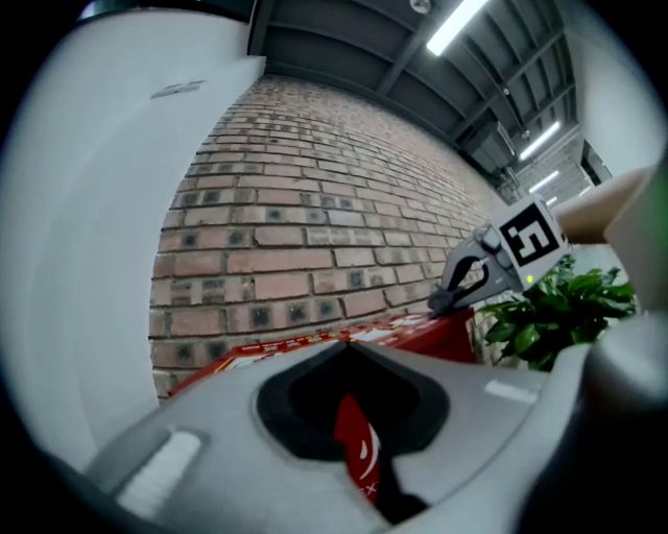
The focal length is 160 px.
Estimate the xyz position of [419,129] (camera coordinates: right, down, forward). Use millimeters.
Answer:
(927, -1603, 1379)

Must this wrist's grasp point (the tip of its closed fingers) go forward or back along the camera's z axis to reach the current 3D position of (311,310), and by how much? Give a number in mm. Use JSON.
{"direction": "forward", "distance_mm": 216}

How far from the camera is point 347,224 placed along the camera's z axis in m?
0.441

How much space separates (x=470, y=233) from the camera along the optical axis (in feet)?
2.592

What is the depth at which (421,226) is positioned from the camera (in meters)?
0.581

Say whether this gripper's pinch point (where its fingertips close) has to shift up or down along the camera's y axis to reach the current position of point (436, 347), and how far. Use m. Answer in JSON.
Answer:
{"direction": "down", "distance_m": 0.049}

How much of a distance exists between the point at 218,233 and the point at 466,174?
2348 millimetres

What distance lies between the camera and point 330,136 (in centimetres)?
59.9

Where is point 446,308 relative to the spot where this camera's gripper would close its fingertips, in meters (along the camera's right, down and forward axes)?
(0.161, 0.013, 0.109)

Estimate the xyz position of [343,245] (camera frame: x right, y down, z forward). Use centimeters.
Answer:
(1.1, -5.5, 41.3)

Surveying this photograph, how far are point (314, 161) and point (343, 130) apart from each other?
0.387 metres

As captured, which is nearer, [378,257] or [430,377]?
[430,377]

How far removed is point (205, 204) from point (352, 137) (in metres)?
0.736

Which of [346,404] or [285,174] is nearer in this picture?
[346,404]

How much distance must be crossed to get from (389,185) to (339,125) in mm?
473

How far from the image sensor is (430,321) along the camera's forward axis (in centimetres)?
20.6

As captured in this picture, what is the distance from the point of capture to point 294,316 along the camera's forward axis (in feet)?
1.015

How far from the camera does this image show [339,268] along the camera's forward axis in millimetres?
387

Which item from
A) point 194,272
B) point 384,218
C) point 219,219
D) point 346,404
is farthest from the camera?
point 384,218

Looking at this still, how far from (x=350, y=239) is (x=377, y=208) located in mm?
185

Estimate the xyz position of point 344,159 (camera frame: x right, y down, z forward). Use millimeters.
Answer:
(21, -433, 561)

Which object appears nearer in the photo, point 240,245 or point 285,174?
point 240,245

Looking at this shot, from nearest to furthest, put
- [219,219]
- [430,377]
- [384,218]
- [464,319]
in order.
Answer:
[430,377]
[464,319]
[219,219]
[384,218]

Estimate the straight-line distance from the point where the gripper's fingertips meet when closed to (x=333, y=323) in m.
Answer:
0.235

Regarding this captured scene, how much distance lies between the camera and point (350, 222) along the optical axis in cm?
44.9

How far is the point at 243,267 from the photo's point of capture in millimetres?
303

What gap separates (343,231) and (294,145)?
0.403 metres
